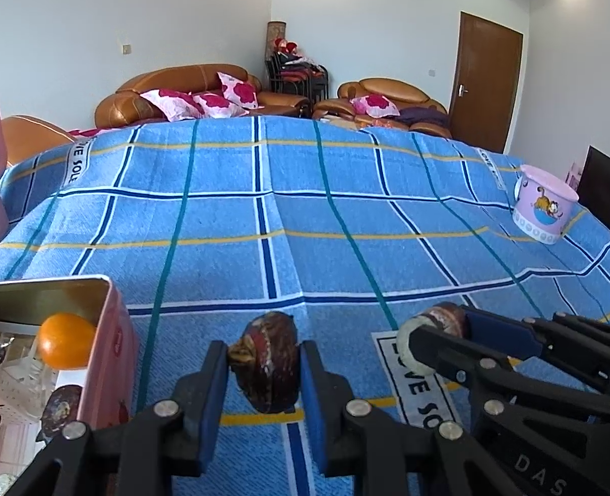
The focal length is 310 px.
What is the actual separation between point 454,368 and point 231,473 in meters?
0.106

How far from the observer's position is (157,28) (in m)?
2.033

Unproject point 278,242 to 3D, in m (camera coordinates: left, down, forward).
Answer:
(0.022, -0.005, 0.252)

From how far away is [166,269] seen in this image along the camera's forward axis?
0.214m

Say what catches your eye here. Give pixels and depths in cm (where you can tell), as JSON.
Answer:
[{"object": "pink cartoon cup", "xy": [543, 210]}, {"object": "pink tin", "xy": [110, 331], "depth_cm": 11.7}, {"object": "dark brown fruit", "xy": [268, 364], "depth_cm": 10.4}, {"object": "whole table", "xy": [321, 240], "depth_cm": 26.5}]

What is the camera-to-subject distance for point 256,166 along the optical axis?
341mm

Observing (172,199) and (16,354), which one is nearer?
(16,354)

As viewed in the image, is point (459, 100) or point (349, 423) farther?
point (459, 100)

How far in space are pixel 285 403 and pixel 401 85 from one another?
3.997m

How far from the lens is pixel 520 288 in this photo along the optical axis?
0.239 metres

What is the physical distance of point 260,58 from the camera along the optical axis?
11.898ft

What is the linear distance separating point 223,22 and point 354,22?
1708 millimetres

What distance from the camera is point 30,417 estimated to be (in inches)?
3.80

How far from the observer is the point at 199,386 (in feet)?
0.272

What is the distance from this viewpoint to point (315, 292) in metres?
0.209

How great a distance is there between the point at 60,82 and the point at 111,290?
241.8 centimetres

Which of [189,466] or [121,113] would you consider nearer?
[189,466]

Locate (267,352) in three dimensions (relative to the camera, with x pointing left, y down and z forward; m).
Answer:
(0.013, 0.038, 0.106)
